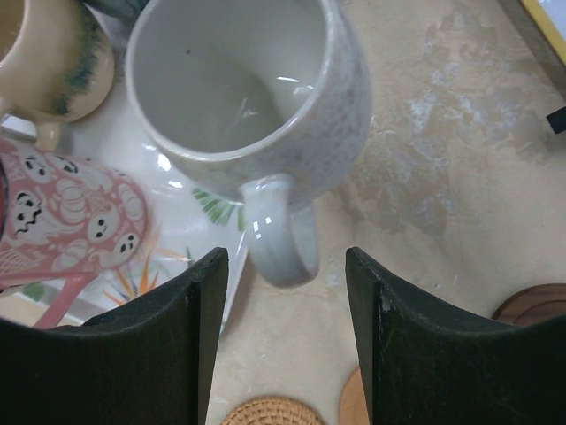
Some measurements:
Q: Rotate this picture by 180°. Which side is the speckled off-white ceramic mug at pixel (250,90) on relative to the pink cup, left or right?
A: left
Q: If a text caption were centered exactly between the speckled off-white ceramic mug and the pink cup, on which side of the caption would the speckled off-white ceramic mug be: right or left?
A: right
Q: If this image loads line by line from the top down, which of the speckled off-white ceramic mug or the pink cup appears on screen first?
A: the speckled off-white ceramic mug
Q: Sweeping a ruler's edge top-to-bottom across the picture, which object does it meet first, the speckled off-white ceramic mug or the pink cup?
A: the speckled off-white ceramic mug
